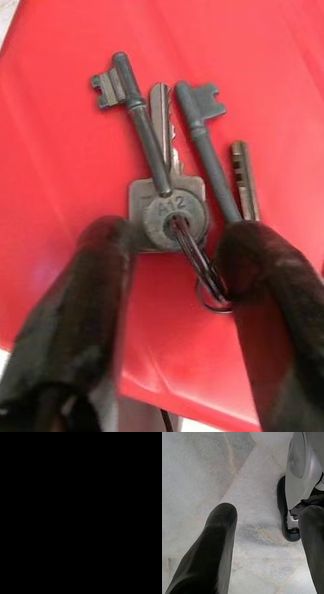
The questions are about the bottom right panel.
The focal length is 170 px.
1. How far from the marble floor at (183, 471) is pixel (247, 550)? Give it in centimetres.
32.2 cm
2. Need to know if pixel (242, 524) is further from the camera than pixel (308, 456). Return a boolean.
true
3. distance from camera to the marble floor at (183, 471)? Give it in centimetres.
55.1 cm
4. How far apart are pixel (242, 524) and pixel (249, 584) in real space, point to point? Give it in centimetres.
21.1 cm
